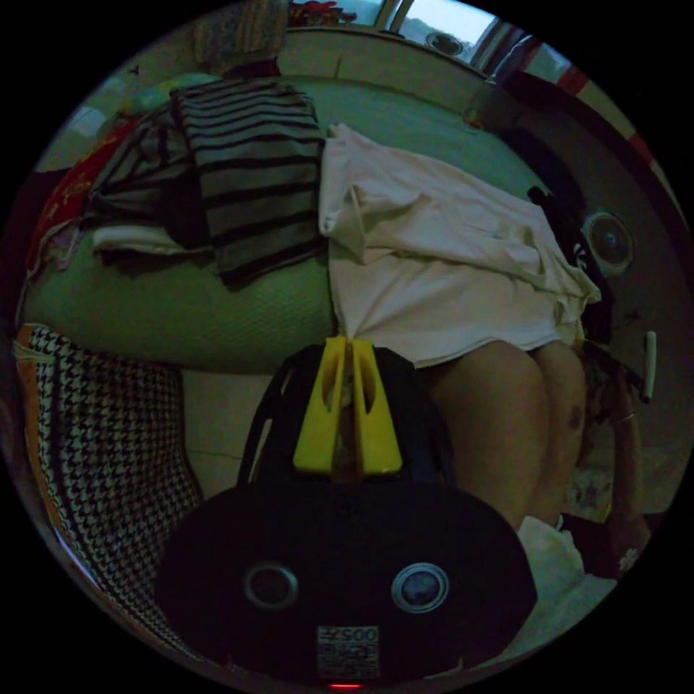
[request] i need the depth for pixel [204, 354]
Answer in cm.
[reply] 27.1 cm
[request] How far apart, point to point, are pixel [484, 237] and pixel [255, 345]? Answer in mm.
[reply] 439 mm
